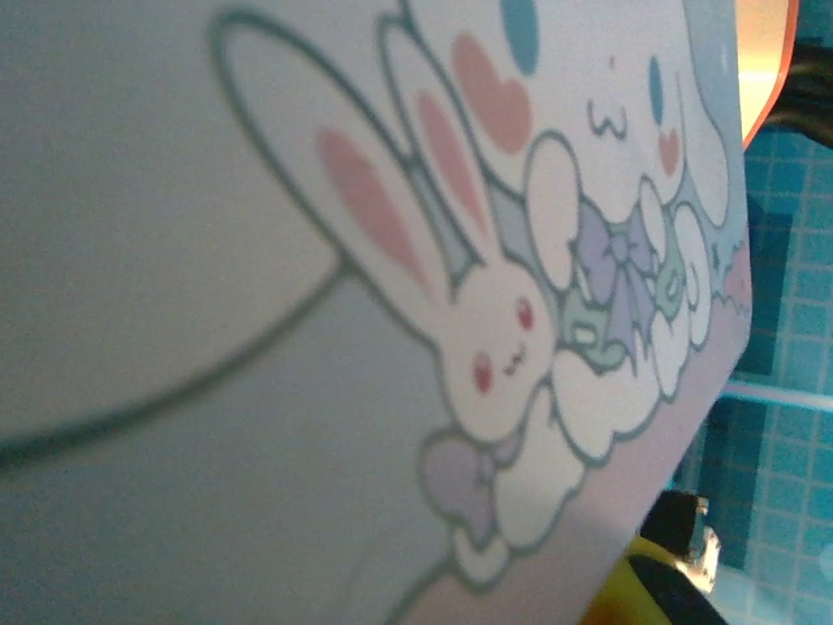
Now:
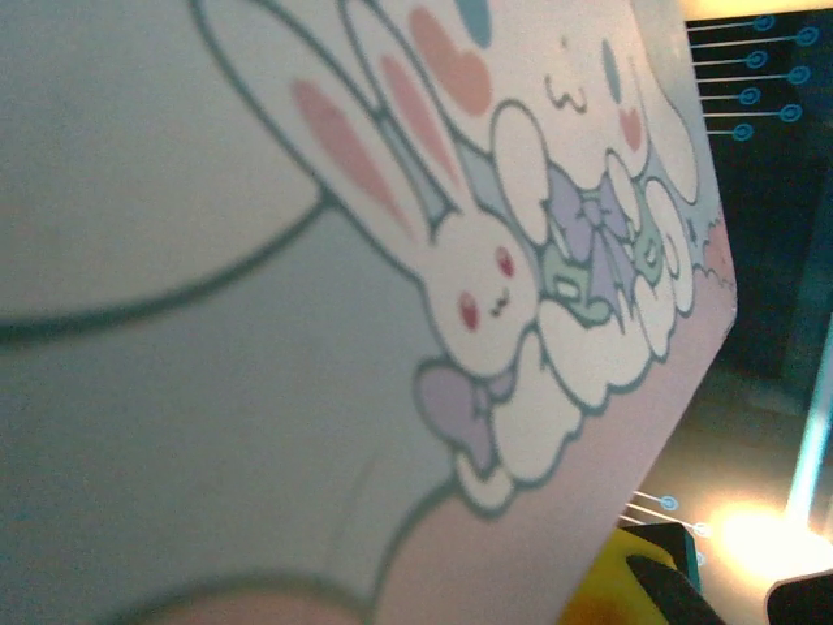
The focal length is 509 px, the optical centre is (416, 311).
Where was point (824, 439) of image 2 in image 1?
hidden
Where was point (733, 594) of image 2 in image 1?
out of view
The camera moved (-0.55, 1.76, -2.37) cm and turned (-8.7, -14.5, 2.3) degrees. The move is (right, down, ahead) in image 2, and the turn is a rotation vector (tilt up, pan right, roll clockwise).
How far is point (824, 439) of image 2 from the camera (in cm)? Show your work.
In image 1: hidden, so can't triangulate
Depth: about 51.0 cm
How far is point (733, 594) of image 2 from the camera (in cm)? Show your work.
In image 1: out of view, so can't triangulate
Depth: about 56.6 cm
